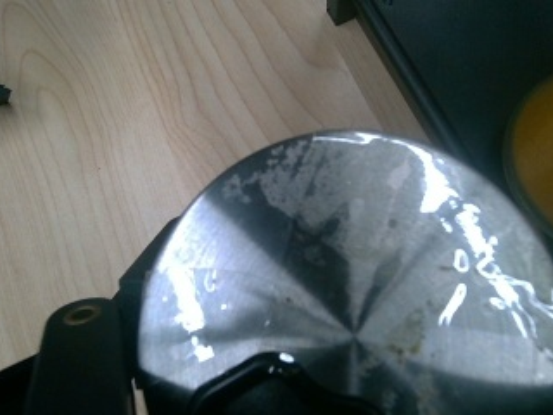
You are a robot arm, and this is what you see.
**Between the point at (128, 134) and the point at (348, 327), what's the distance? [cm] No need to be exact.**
About 19 cm.

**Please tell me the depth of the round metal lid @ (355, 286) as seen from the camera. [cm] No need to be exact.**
Maybe 7 cm.

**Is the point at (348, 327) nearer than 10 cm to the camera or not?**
yep

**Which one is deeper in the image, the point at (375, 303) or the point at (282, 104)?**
Farther: the point at (282, 104)

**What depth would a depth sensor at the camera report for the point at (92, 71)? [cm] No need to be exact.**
The point at (92, 71) sits about 23 cm away.

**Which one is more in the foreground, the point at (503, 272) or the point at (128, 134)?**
Closer: the point at (503, 272)

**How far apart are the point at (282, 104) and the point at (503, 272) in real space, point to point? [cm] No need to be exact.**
Just about 17 cm.

